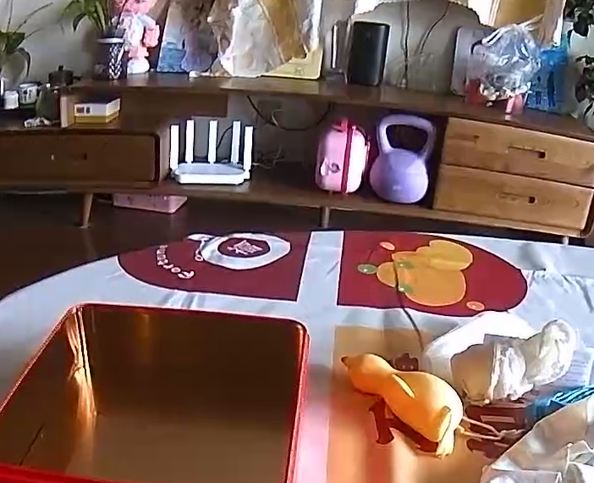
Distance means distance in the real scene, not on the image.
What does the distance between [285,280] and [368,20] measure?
156.3 centimetres

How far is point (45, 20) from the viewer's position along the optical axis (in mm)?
2075

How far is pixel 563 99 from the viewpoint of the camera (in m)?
1.995

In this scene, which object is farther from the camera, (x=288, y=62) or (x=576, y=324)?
(x=288, y=62)

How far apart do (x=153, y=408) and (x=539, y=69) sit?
1821 millimetres

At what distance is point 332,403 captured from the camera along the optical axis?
465 millimetres

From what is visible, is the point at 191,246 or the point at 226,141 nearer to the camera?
the point at 191,246

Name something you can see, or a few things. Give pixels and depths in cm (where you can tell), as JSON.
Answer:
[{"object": "wooden sideboard", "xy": [306, 163]}, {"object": "white bundled cloth", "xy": [514, 353], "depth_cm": 44.5}, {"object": "purple kettlebell", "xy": [404, 171], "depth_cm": 187.2}, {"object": "open red tin box", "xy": [154, 476]}, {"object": "yellow plush toy", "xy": [412, 400], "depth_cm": 42.9}, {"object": "cream cloth", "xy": [560, 476], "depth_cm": 35.5}]

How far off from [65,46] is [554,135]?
1659 millimetres

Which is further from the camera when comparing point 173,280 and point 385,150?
point 385,150

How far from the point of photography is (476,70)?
187.7 centimetres

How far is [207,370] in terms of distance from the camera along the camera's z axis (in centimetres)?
47.5

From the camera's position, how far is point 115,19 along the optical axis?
6.478 feet

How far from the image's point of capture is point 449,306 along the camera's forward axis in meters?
0.629

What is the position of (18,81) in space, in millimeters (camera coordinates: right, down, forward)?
(-1033, -625, 2149)

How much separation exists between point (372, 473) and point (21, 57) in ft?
7.281

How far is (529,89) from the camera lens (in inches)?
73.62

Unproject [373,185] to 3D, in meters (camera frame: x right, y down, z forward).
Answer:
(0.230, -0.172, 1.934)
